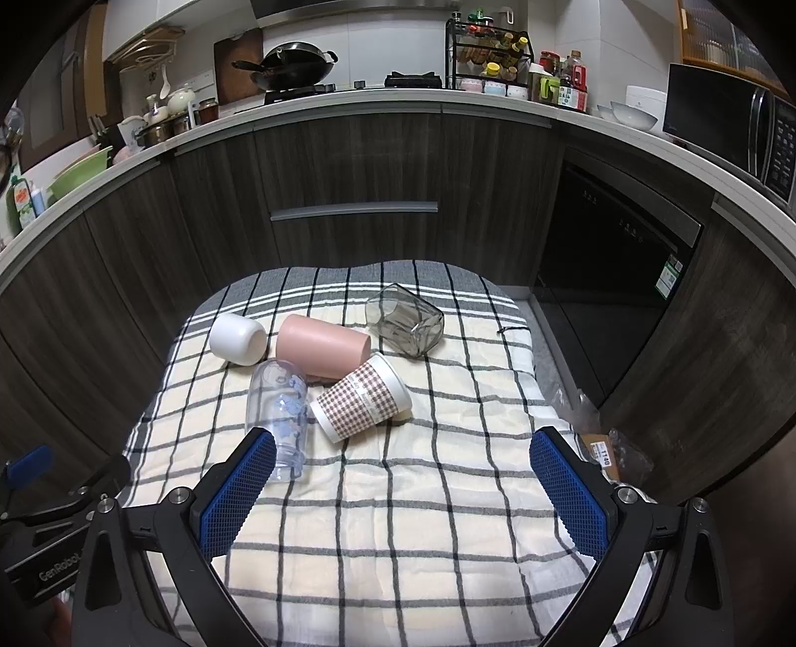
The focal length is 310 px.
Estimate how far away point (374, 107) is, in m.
0.704
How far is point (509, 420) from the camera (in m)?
0.337
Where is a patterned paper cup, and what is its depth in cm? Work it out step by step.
Position in the image: (371, 394)
Opposite edges: (322, 428), (398, 376)
Size in pixels = sqrt((398 - 322)^2 + (428 - 376)^2) = 92 px
Physical size: about 9.3 cm
Depth = focal length * physical size / size in pixels = 310 * 9.3 / 92 = 31.3 cm
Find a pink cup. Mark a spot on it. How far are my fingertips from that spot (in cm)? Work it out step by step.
Where the fingertips would meet: pixel (405, 426), depth: about 12.9 cm
Pink cup: pixel (324, 349), depth: about 34.5 cm
Ahead = object depth - fingertip depth = 34.5 - 12.9 = 21.6 cm
Right of the fingertips: about -9.1 cm
Down from the fingertips: about -2.9 cm
Straight-line distance = sqrt(ahead^2 + right^2 + down^2) = sqrt(21.6^2 + (-9.1)^2 + (-2.9)^2) = 23.6 cm
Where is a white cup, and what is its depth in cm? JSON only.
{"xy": [239, 340], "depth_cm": 36.1}
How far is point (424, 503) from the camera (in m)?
0.274
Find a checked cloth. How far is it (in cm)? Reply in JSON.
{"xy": [421, 529], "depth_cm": 25.4}
